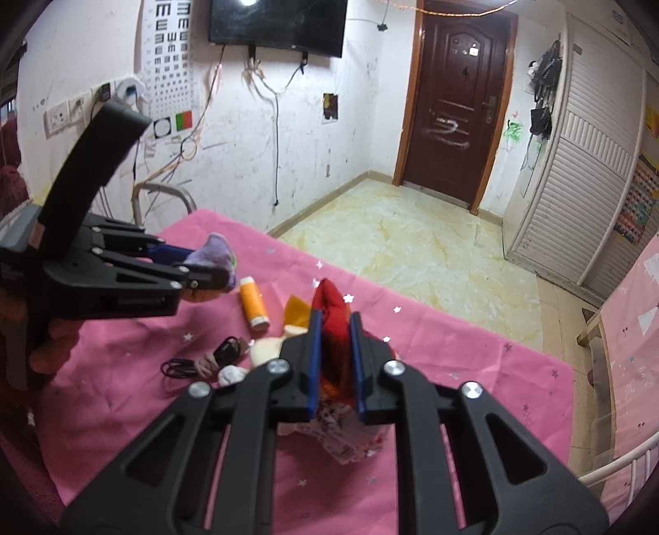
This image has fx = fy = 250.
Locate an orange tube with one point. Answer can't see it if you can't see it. (x=253, y=303)
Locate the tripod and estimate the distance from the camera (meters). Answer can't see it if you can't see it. can't see it
